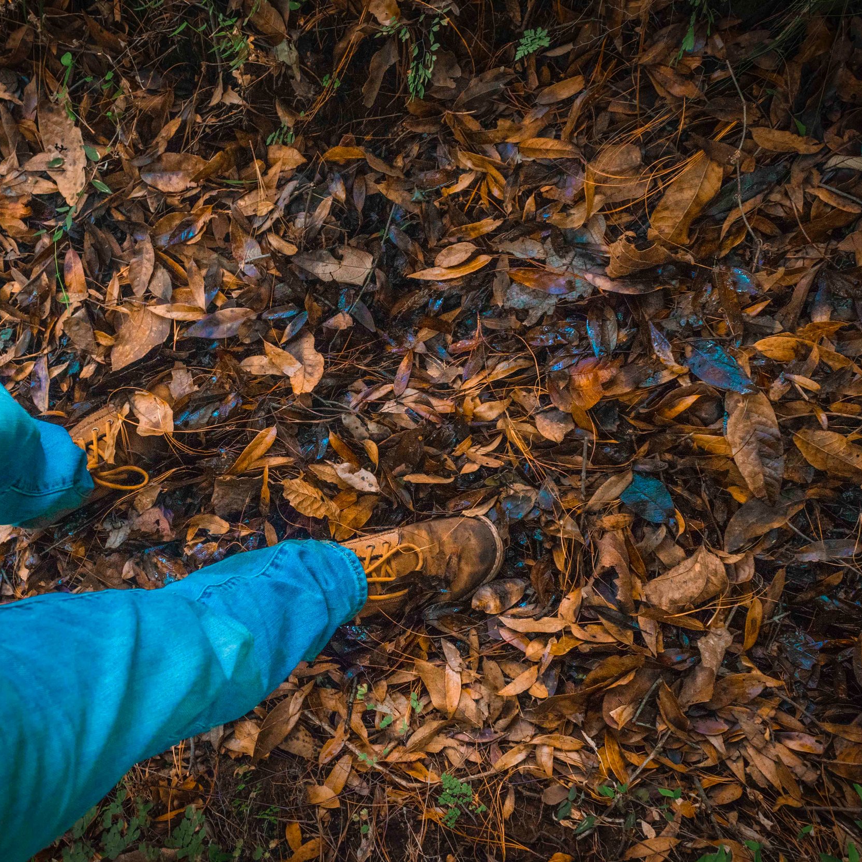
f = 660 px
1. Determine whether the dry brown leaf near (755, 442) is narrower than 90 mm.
yep
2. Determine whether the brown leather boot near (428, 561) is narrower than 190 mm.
yep
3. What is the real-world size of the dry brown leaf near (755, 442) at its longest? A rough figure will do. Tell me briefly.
Along its longest axis, the dry brown leaf near (755, 442) measures 133 mm.
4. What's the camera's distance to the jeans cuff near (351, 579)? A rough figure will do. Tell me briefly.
From the viewpoint of this photo, the jeans cuff near (351, 579) is 832 mm away.
